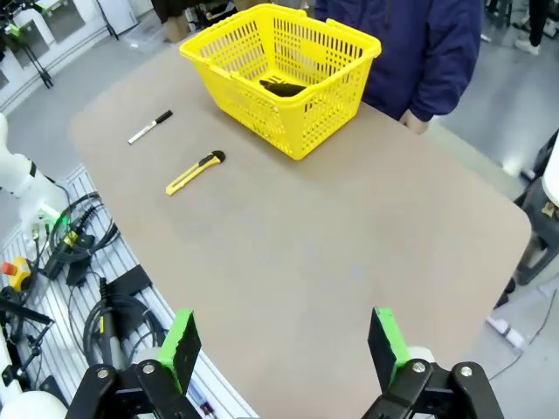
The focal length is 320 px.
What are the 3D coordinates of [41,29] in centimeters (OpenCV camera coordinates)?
(-294.1, -232.9, 255.6)

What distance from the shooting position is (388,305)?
1.529 ft

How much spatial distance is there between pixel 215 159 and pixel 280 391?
0.461 meters

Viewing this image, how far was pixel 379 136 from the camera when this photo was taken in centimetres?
63.3

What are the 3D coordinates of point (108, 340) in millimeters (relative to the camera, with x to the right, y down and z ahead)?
(-371, 264, 580)

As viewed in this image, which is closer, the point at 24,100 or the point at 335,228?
the point at 335,228

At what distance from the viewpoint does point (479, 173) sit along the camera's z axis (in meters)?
1.597

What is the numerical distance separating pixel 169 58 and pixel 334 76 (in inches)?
28.35

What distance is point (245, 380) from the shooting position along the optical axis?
0.436 meters

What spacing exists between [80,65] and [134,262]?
11.957 ft

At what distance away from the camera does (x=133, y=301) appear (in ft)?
2.153

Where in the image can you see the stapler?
[282,87]

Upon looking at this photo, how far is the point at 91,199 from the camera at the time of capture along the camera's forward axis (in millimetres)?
843

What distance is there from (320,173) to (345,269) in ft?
0.651

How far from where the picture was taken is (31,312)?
0.526 m

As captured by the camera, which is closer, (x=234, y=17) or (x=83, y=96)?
(x=234, y=17)

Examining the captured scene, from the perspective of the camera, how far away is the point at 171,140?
710 millimetres

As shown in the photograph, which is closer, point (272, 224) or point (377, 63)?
point (272, 224)
